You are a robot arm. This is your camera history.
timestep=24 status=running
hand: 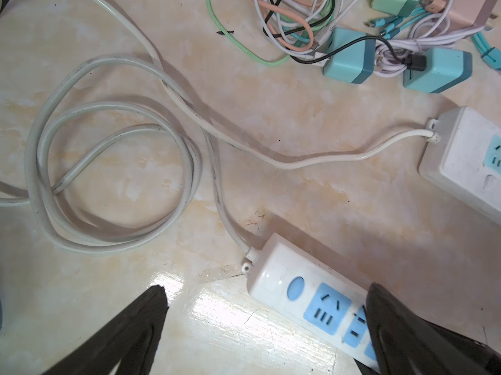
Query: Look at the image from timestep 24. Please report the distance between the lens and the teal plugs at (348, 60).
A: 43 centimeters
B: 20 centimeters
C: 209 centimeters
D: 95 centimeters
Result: B
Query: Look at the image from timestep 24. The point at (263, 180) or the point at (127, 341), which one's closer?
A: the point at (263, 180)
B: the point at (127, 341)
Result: B
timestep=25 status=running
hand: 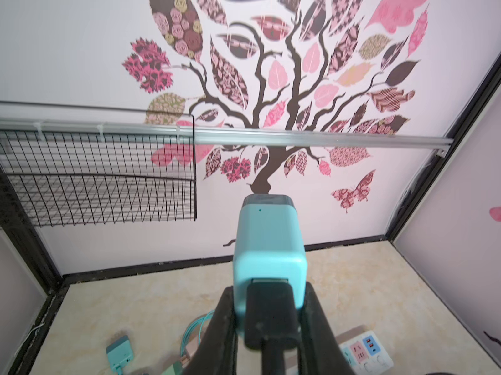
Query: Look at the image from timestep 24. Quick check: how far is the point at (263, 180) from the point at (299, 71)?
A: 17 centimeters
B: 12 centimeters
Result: B
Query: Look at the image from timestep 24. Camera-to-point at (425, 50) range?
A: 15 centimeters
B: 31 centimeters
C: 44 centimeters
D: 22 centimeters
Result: D
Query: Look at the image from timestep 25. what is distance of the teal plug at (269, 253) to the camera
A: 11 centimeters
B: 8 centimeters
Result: B
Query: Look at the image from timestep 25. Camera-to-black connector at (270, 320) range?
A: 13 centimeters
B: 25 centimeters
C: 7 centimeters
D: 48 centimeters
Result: C
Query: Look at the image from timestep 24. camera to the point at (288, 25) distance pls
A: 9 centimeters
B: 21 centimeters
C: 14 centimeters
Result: B
